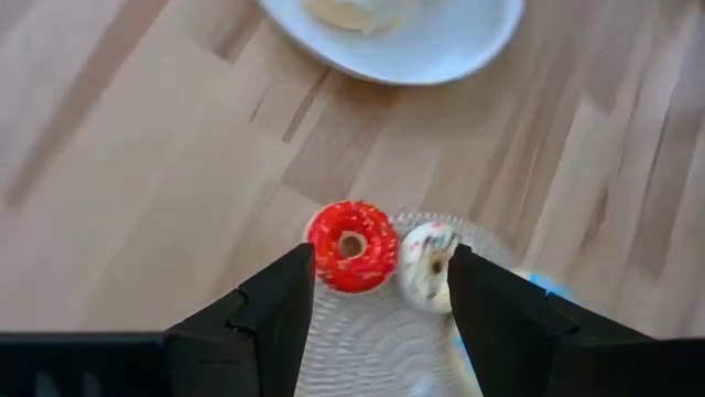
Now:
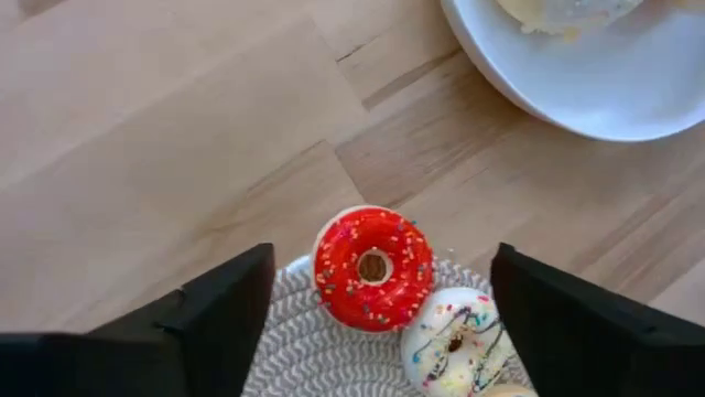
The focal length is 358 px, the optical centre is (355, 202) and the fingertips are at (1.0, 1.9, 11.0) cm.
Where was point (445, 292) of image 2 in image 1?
[410, 235]
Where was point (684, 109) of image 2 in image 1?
[496, 28]
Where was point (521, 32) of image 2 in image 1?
[364, 35]
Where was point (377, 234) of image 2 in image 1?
[341, 221]
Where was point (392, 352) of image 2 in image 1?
[400, 298]
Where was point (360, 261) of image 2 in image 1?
[340, 246]
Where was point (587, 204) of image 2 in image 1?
[476, 124]
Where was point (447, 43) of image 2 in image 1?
[318, 68]
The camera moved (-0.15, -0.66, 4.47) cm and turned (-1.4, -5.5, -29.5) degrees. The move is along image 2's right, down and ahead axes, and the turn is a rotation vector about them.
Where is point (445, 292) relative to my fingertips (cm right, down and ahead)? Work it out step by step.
Same point in image 1: (410, 235)
Lens distortion: small
Without the rotation = (410, 235) rotated by (1.4, 5.5, 29.5) degrees = (422, 259)
Parallax in y = 259 - 292 = -33 px
Pixels from centre = 259 - 202 = 57 px
Depth = (focal length * move down - pixels from centre * move ahead) / parallax = (358 * (-0.66) - 57 * 4.47) / (-33) = (-236.28 - 254.79) / (-33) = -491.07 / (-33) = 14.9 cm
Right of the camera = (x - centre x) * depth / focal length = (445 - 355) * 14.9 / 358 = 3.7 cm
Down from the camera = (y - centre y) * depth / focal length = (292 - 202) * 14.9 / 358 = 3.7 cm
Offset = (right, down, depth) - fingertips = (3.7, 3.7, 14.9) - (1.0, 1.9, 11.0) = (2.7, 1.8, 3.9) cm
Between the fingers? no
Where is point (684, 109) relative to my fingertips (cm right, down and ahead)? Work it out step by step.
Same point in image 1: (496, 28)
Lens distortion: small
Without the rotation = (496, 28) rotated by (1.4, 5.5, 29.5) degrees = (613, 115)
Parallax in x = 613 - 684 = -71 px
Pixels from centre = 613 - 355 = 258 px
Depth = (focal length * move right - pixels from centre * move ahead) / parallax = (358 * (-0.15) - 258 * 4.47) / (-71) = (-53.7 - 1153.26) / (-71) = -1206.96 / (-71) = 17.0 cm
Right of the camera ~ 15.9 cm
Down from the camera ~ -4.4 cm
Offset = (right, down, depth) - fingertips = (15.9, -4.4, 17.0) - (1.0, 1.9, 11.0) = (14.9, -6.3, 6.0) cm
Between the fingers? no
